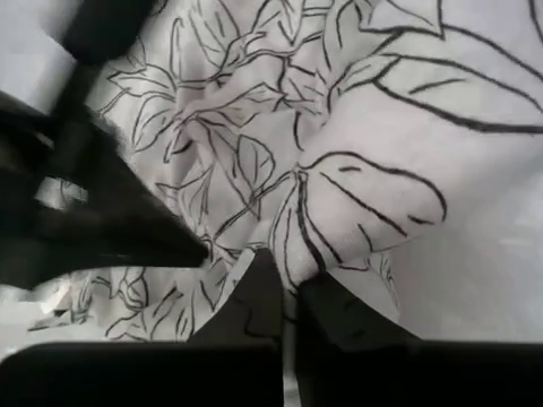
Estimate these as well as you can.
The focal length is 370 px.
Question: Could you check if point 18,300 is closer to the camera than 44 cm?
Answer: yes

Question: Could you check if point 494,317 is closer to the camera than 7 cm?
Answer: no

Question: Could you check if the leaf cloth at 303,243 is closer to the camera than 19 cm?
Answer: yes

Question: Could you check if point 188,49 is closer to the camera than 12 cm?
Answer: no

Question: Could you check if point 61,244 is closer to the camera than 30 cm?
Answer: yes

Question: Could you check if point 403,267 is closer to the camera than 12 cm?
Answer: no

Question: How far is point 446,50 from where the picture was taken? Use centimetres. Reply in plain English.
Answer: I'd estimate 9.9 cm.

